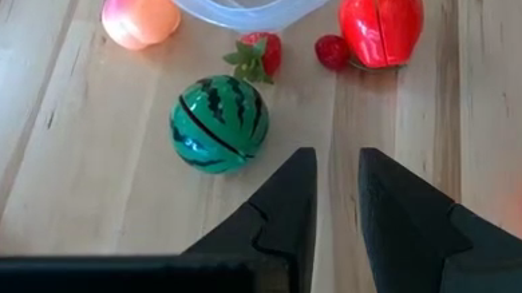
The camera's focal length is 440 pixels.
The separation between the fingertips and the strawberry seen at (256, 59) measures 20 cm.
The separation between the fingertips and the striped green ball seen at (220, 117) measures 15 cm.
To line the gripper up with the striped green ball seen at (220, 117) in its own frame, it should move 6 cm left and 4 cm down.
